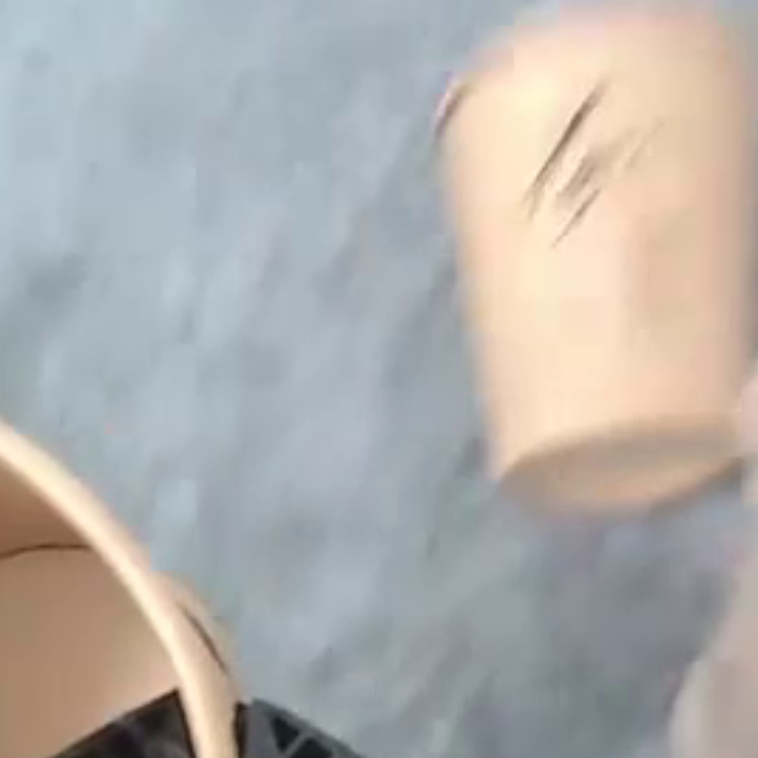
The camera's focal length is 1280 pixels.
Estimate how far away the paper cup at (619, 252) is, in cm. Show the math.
Physical span ~ 6.3 cm
Endpoints: (463, 274), (755, 234)
Span in the image = sqrt((755 - 463)**2 + (274 - 234)**2) = 295 px
Depth = focal length * physical span / span in the image = 1280 * 6.3 / 295 = 27.3 cm
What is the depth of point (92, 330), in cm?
35.6
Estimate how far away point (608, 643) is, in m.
0.294
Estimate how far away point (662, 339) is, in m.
0.261
